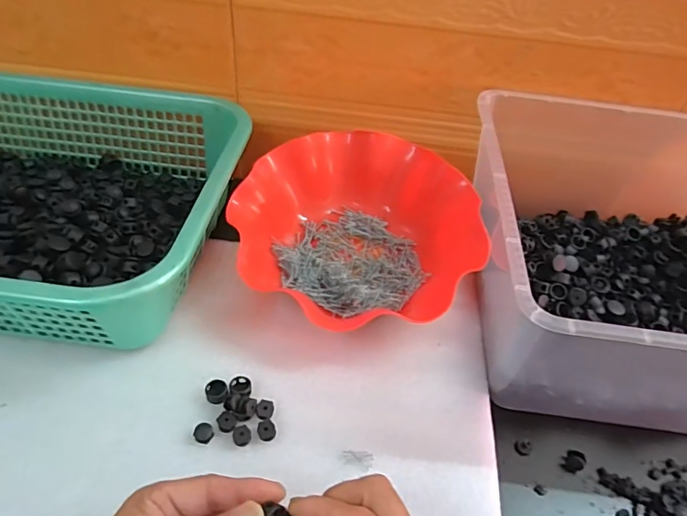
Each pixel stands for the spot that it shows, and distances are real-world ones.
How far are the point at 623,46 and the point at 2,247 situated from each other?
23.07 inches

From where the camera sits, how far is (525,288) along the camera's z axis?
30.1cm

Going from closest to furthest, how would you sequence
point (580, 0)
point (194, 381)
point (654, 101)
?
1. point (194, 381)
2. point (580, 0)
3. point (654, 101)

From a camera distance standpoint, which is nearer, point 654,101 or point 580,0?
point 580,0

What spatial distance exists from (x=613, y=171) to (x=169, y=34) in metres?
0.499

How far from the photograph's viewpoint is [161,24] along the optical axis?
1.561 ft

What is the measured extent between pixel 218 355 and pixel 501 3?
1.338 ft

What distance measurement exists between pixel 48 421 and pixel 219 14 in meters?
0.390

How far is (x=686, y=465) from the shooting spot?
37.8 centimetres

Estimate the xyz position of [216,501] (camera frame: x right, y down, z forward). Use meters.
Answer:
(-0.071, 0.135, 0.261)

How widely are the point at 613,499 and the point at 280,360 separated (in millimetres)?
274

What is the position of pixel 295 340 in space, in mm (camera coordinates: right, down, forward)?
(-42, 72, 420)

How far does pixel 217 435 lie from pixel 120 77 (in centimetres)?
40.6

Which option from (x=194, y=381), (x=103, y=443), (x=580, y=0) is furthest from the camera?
(x=580, y=0)

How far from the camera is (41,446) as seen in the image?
1.105 ft

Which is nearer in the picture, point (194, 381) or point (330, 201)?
point (194, 381)

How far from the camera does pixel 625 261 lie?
521mm

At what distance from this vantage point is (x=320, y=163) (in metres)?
0.509

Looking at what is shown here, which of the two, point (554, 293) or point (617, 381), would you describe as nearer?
point (617, 381)

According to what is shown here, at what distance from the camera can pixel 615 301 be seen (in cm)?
46.9

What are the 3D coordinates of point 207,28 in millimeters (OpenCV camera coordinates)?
(-134, -223, 482)

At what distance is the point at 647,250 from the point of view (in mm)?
522

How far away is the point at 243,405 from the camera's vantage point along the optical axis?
1.158 ft
